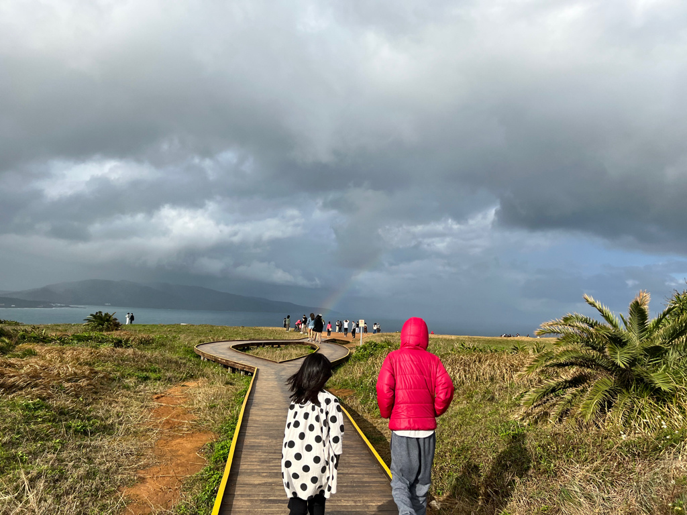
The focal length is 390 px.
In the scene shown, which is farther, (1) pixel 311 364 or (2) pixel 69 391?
(2) pixel 69 391

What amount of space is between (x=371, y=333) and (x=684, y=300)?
33.9 m

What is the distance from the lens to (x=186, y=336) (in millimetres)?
31234

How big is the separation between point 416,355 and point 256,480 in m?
3.87

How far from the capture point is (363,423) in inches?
457

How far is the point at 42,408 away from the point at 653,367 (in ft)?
44.4

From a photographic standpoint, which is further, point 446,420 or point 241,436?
point 446,420

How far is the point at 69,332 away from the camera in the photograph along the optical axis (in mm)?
27719

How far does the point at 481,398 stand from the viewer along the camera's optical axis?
11.5 meters

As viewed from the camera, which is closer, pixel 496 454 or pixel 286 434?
pixel 286 434

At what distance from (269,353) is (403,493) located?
20.8m

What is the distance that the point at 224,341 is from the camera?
27938 mm

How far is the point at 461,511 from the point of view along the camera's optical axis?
6398mm

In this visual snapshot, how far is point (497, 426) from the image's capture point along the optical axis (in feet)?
29.8

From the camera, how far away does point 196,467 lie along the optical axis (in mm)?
7887

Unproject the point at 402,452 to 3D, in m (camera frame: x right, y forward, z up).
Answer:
(0.60, 3.93, -1.99)

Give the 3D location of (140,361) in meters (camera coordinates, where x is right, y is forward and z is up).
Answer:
(-9.08, 17.27, -4.64)

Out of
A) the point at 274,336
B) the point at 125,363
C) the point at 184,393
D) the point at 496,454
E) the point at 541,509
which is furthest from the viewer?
the point at 274,336

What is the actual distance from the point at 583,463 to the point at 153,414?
10.4 metres

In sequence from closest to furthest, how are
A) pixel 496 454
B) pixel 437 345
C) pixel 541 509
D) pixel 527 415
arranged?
pixel 541 509, pixel 496 454, pixel 527 415, pixel 437 345

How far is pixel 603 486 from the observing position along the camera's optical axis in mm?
5410

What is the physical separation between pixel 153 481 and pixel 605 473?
764 centimetres

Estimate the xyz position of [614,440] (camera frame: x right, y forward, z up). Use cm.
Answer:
(489, 695, -329)
